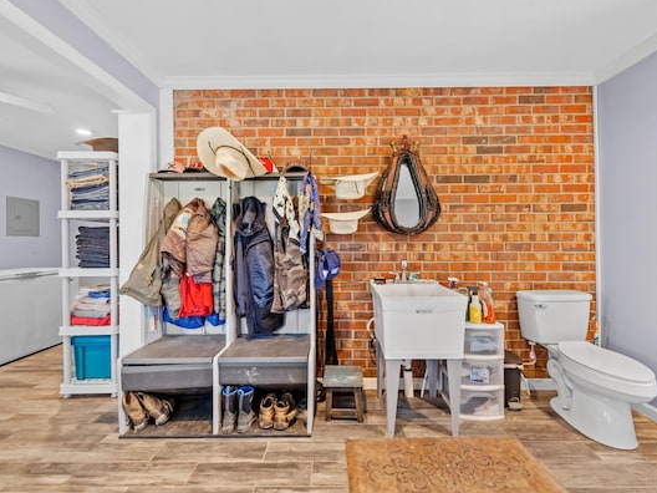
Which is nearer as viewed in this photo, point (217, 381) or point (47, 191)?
point (217, 381)

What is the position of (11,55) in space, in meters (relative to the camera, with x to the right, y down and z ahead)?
(-2.08, -1.26, 2.49)

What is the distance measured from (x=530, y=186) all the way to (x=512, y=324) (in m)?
1.10

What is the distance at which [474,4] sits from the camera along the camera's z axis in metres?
2.01

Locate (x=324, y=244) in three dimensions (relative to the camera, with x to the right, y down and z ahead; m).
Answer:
(-0.03, -0.02, 2.95)

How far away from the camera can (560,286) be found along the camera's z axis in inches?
114

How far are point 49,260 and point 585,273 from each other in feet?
20.3

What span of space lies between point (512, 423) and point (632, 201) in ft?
5.73

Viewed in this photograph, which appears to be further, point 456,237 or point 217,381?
point 456,237

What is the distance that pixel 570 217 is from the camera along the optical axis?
2889mm

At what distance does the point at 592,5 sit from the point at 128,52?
284 cm

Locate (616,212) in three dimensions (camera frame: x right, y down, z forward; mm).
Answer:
(2128, -253, 2696)

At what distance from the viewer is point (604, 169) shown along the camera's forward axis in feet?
9.21

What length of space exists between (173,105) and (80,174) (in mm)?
932

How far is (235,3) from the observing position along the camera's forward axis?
2019 mm

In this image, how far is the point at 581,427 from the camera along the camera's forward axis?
2.26m

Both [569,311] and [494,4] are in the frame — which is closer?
[494,4]

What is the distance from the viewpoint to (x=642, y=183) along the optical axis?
2465mm

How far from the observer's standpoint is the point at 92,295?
307 centimetres

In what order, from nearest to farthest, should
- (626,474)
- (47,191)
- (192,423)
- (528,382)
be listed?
1. (626,474)
2. (192,423)
3. (528,382)
4. (47,191)

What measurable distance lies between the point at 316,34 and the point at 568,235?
7.86 ft

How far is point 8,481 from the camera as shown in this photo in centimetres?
197

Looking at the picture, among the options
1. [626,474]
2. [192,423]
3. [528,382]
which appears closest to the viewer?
[626,474]
